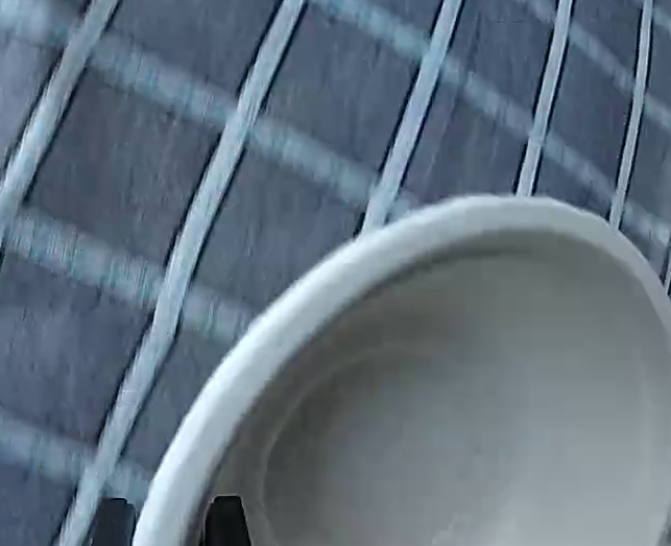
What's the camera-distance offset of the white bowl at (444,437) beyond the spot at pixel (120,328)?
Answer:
2.7 centimetres.
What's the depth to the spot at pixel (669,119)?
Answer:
20.3 centimetres.
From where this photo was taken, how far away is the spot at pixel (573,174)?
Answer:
18.0 centimetres.
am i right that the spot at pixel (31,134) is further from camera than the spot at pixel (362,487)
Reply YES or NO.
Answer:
NO.
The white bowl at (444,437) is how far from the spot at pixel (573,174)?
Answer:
8.6 centimetres.
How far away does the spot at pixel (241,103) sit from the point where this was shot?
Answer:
13.7 centimetres.
